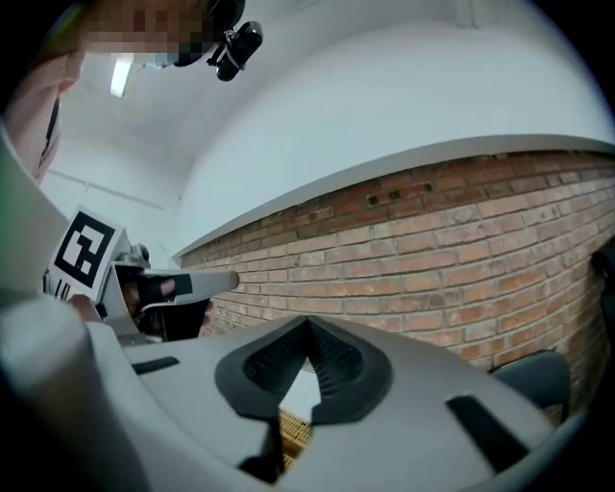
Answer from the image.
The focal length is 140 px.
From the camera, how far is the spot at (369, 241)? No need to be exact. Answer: 18 inches.
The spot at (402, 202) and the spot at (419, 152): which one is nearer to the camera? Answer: The spot at (419, 152).
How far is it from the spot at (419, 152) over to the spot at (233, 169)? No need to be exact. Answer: 37 inches.
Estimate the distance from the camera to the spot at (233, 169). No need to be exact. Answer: 31 inches.
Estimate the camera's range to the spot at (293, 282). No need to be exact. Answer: 23 inches.
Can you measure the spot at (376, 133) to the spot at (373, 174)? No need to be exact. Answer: 5 inches.
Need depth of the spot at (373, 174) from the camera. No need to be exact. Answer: 16 inches.
